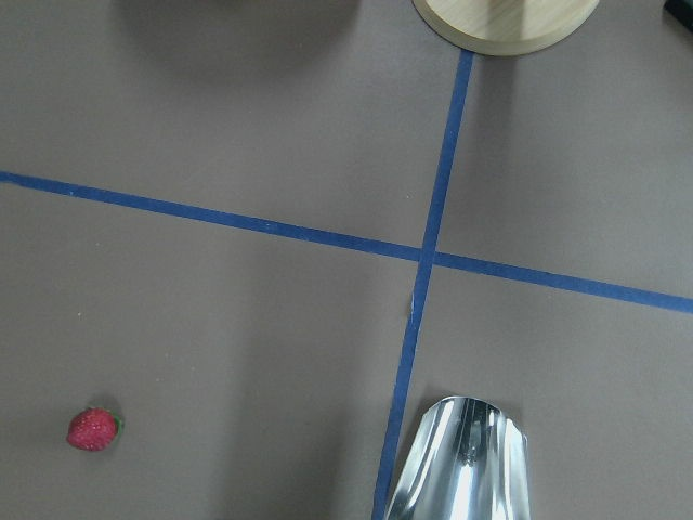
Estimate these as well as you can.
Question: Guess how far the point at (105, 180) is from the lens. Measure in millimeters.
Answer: Somewhere near 399mm.

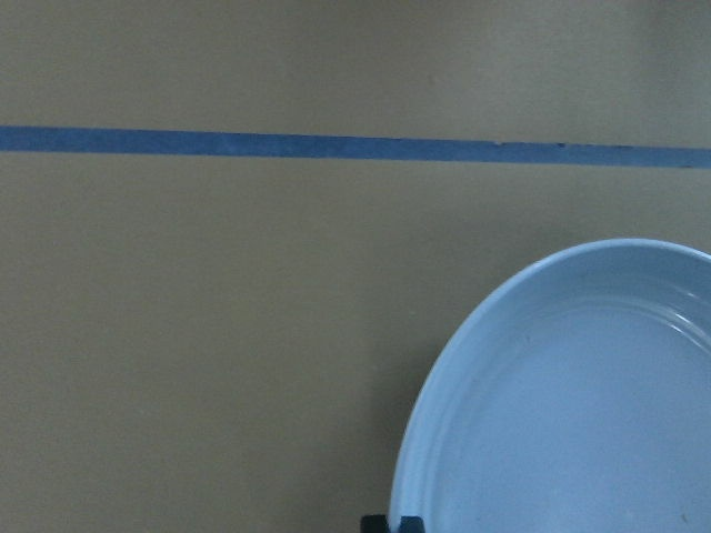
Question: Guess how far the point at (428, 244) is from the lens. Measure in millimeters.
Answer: Somewhere near 213mm.

